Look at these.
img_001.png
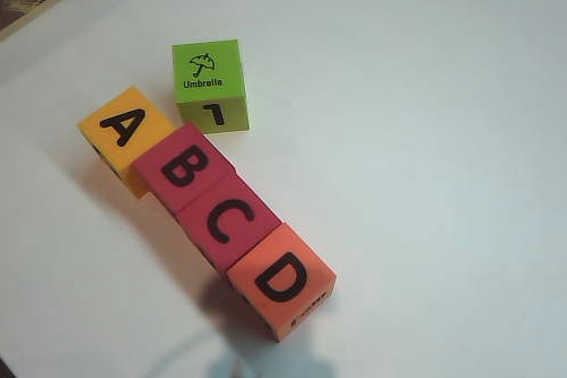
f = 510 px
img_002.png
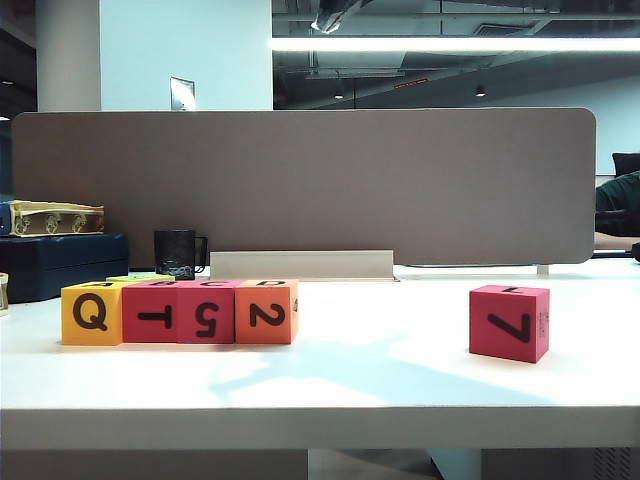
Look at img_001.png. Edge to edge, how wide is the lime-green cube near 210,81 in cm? 5.1
